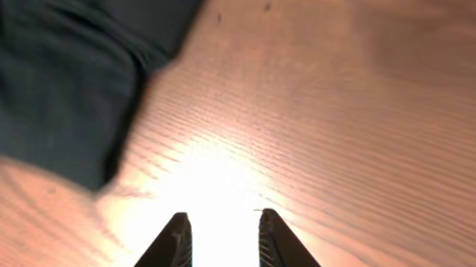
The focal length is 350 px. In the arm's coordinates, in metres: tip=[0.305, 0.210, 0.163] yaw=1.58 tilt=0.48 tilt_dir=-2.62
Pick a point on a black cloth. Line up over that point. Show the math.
Black cloth: at (64, 38)
Where the gripper would land: (279, 154)
Offset right in the image ≈ -0.186 m
Offset up in the image ≈ 0.095 m
Image right, in the arm's axes = (cos(yaw), sin(yaw)) = (cos(1.58), sin(1.58)) = (-0.009, 1.000)
Image up, in the arm's axes = (-sin(yaw), cos(yaw)) = (-1.000, -0.009)
Move = offset right × image right + offset up × image up = -0.186 × (-0.009, 1.000) + 0.095 × (-1.000, -0.009) = (-0.093, -0.187) m
New position = tip + move = (0.305, 0.210) + (-0.093, -0.187) = (0.212, 0.023) m
Distance to move = √((-0.093)² + (-0.187)²) = 0.209 m
Lined up to begin with (within 0.02 m)? 0.209 ≥ 0.02, so no
